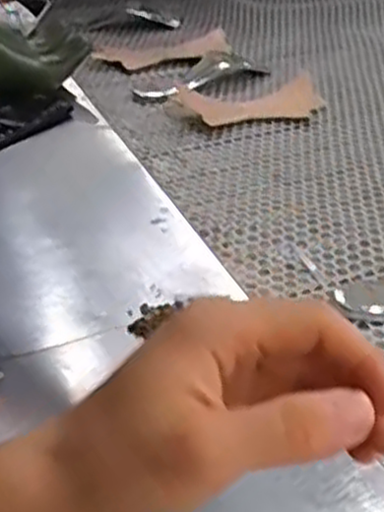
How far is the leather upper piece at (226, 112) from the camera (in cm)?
114.5
